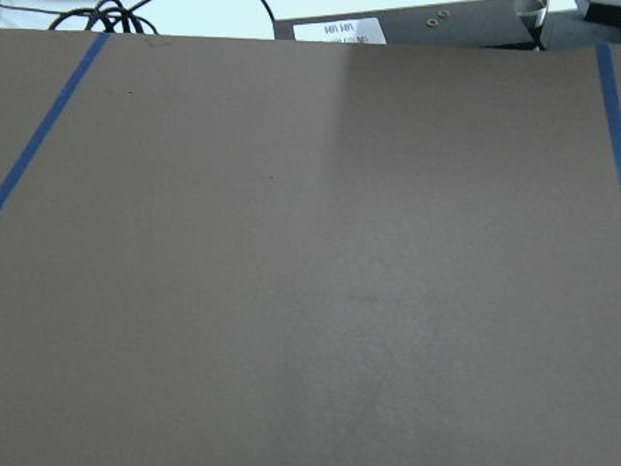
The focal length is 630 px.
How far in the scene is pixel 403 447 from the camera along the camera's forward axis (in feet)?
0.976

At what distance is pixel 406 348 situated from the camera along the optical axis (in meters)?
0.332

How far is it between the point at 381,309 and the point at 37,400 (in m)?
0.185

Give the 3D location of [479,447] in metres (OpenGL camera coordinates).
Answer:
(0.079, -0.101, -0.296)

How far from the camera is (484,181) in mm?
409

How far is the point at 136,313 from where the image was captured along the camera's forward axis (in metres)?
0.353

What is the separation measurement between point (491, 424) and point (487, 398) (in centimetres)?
1.4

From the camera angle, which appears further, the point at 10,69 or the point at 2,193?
the point at 10,69

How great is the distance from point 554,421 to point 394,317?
0.095 meters

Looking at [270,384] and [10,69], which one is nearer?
[270,384]

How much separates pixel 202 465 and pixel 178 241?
14.1 cm

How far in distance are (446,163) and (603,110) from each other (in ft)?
0.418

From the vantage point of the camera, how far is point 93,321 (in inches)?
13.80

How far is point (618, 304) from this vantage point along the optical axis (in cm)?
34.5

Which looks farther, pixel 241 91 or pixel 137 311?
pixel 241 91

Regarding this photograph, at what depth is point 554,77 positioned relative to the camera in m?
0.476

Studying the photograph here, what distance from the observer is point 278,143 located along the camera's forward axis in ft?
1.447

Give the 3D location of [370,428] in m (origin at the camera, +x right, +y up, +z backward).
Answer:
(0.029, -0.094, -0.304)

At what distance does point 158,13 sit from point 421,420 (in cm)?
60.9

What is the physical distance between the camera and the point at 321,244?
0.380 metres

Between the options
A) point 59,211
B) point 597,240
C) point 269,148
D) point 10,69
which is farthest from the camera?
point 10,69

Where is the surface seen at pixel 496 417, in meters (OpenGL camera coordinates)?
(0.090, -0.090, -0.305)

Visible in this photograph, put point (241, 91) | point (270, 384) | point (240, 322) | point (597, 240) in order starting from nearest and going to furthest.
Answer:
point (270, 384) < point (240, 322) < point (597, 240) < point (241, 91)
